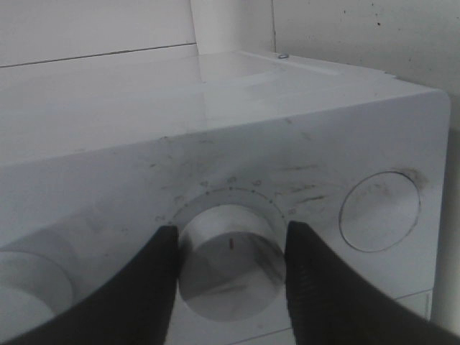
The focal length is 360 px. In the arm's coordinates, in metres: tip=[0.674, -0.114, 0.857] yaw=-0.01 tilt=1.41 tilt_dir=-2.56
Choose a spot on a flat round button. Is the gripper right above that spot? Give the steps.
Flat round button: pixel (379, 212)
Where the gripper would land: (230, 251)
Error right in the picture: about -0.009 m (measured parallel to the ground, though from here the point appears right of the landing spot)
Error up in the picture: about -0.012 m (measured parallel to the ground, though from here the point appears above the landing spot)
Picture right, in the arm's axes = (cos(yaw), sin(yaw)) = (cos(-0.01), sin(-0.01)) = (1.000, -0.010)
Picture up, in the arm's axes = (-sin(yaw), cos(yaw)) = (0.010, 1.000)
Move = error right * picture right + error up * picture up = -0.009 * (1.000, -0.010) + (-0.012) * (0.010, 1.000) = (-0.009, -0.012) m
New position = tip + move = (0.674, -0.114) + (-0.009, -0.012) = (0.665, -0.126) m
Length of the move = sqrt((-0.009)^2 + (-0.012)^2) = 0.015 m
Lined up (within 0.02 m)? 0.015 < 0.02, so yes
